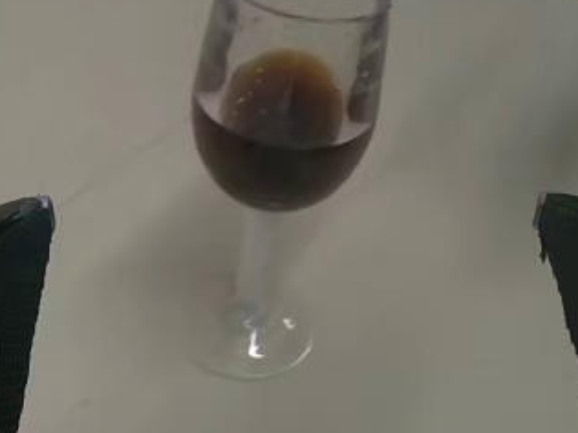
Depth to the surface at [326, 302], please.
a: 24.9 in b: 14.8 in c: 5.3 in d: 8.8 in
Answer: b
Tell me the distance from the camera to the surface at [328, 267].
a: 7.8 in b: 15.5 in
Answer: b
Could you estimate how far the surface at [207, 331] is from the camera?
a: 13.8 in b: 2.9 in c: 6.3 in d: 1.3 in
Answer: a
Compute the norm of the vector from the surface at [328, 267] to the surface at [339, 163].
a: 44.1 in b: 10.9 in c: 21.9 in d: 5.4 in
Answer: d
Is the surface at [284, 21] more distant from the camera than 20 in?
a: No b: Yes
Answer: a
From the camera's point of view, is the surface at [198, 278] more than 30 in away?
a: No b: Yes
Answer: a
